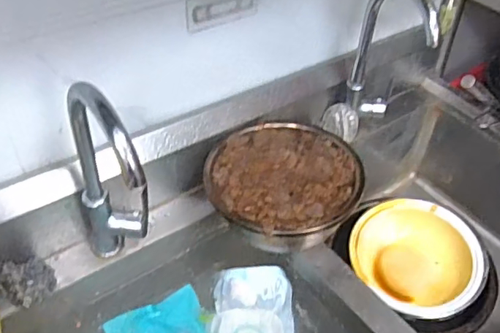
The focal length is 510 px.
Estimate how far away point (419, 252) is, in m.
1.02
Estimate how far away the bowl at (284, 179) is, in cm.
92.3
